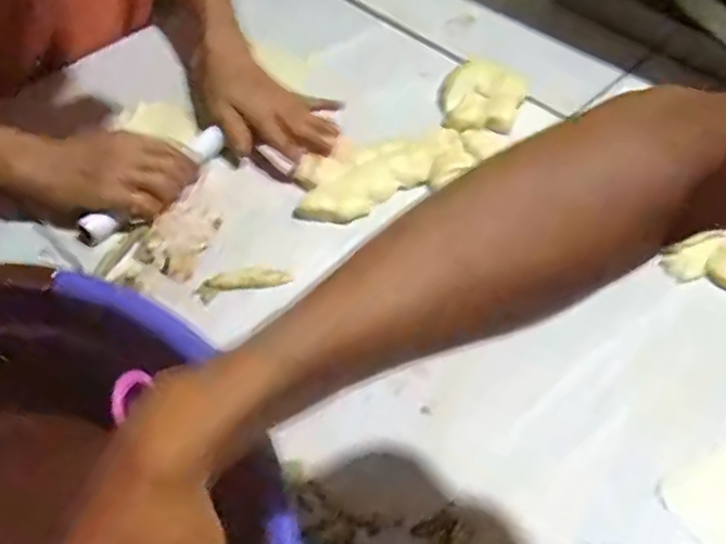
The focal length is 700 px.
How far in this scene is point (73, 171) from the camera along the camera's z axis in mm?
654

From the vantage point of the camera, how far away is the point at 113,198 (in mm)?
661

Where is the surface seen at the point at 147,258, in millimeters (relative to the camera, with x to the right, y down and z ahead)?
(-206, -13, 669)

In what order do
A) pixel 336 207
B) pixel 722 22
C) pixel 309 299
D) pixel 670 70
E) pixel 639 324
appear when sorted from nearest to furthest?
pixel 309 299
pixel 639 324
pixel 336 207
pixel 722 22
pixel 670 70

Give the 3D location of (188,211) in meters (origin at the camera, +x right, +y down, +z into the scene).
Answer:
(-0.176, -0.061, 0.708)

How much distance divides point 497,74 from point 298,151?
266mm

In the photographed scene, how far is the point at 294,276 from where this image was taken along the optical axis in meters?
0.65

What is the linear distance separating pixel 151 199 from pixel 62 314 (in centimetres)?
22.1

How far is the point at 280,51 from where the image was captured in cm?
100.6

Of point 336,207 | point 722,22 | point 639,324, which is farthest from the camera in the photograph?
point 722,22

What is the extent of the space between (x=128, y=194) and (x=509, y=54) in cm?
53.6

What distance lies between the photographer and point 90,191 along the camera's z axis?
65.4cm

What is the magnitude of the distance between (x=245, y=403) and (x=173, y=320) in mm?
196

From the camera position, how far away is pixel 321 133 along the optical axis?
74.2 cm

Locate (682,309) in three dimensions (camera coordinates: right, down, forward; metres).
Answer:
(0.249, 0.029, 0.548)

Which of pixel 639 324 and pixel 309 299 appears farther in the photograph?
pixel 639 324

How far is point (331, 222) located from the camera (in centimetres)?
68.1

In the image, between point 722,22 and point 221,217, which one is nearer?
point 221,217

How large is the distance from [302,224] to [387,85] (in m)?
0.33

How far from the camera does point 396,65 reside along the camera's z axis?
3.044ft

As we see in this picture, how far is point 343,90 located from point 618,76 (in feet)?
1.19

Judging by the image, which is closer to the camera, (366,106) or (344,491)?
(344,491)

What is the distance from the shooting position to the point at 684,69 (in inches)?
35.22
